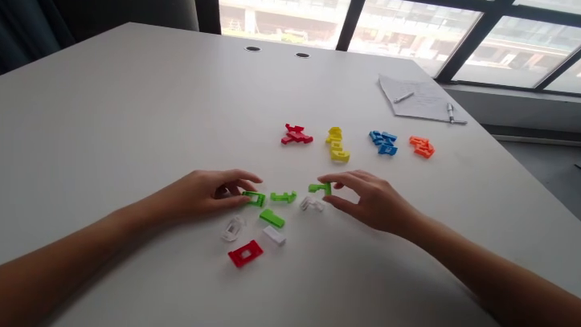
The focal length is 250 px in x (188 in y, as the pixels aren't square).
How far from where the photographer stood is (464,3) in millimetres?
1290

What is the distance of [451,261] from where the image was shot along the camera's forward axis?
1.032 feet

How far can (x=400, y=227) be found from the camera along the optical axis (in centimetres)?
32.1

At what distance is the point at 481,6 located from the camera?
130.8 centimetres

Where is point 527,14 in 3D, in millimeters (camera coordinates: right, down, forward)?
(1416, -1184, 1323)

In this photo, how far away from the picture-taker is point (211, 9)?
1.362 metres

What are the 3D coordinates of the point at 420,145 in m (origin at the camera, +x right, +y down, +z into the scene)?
(0.299, -0.058, 0.562)

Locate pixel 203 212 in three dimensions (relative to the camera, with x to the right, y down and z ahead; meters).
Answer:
(-0.112, 0.084, 0.343)

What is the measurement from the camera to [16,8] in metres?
1.230

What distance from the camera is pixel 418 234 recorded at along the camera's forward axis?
12.45 inches

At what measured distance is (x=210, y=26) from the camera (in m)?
1.452

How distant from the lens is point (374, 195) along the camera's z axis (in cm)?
33.1
